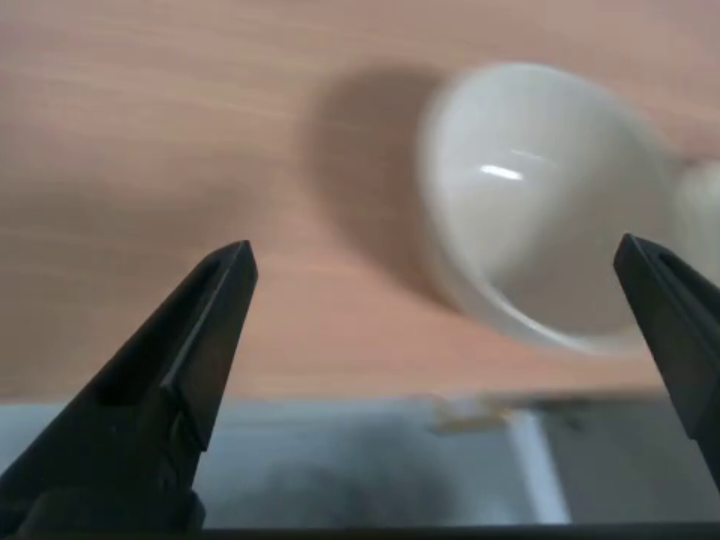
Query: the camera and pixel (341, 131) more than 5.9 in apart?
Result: yes
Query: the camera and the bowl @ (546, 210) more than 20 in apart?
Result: no
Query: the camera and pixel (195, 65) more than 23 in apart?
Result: no
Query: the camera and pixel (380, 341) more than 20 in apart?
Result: no
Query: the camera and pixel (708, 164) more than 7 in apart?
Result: yes
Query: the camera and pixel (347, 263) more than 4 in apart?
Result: yes
